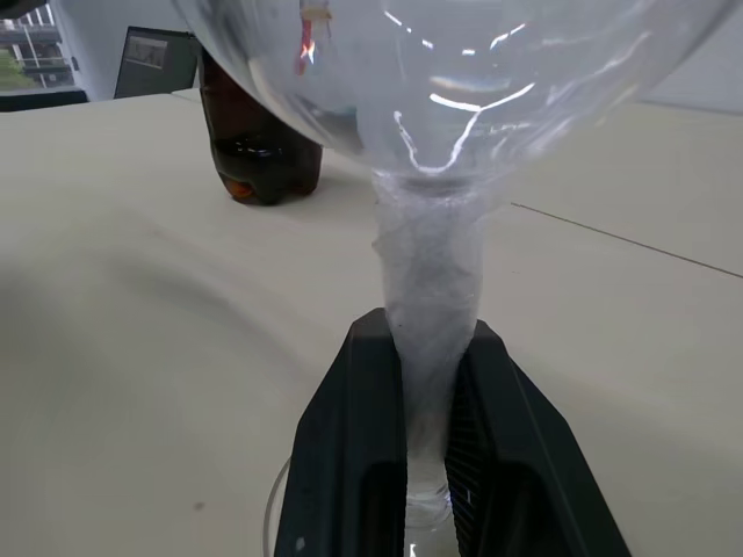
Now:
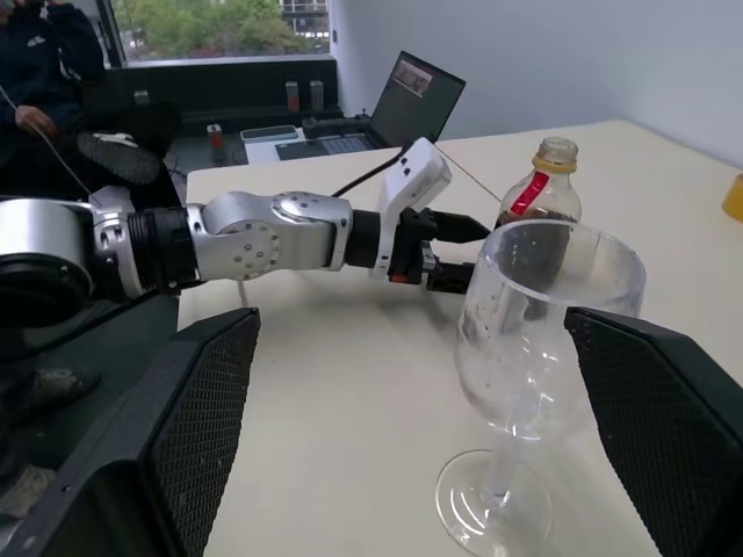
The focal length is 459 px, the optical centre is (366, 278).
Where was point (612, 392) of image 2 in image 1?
on the gripper
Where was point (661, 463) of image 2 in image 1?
on the gripper
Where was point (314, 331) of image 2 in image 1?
out of view
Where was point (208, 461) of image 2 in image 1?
on the gripper
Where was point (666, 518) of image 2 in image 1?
on the gripper
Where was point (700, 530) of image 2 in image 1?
on the gripper
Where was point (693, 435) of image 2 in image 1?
on the gripper
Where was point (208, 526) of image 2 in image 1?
on the gripper
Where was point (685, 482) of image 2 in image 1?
on the gripper
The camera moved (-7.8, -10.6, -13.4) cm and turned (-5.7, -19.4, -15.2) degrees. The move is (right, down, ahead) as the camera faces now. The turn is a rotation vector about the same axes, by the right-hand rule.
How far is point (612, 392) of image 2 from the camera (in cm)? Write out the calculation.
Same point in image 1: it moves with the camera, so can't triangulate
Depth ≈ 8.7 cm
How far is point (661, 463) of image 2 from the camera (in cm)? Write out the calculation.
Same point in image 1: it moves with the camera, so can't triangulate
Depth ≈ 7.2 cm
